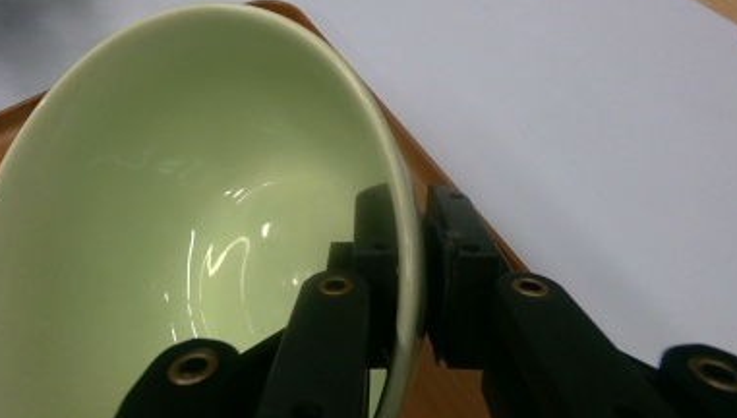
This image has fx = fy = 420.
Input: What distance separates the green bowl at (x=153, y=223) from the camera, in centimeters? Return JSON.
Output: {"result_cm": 16.8}
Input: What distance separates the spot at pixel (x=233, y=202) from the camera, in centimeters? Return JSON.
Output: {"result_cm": 17.3}
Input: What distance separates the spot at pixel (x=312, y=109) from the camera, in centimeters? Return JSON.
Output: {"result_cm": 14.0}
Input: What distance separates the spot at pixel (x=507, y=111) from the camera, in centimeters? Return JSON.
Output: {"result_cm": 24.9}
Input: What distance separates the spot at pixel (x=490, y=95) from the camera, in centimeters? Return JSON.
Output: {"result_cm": 25.6}
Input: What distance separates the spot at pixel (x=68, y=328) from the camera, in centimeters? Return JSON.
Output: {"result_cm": 14.3}
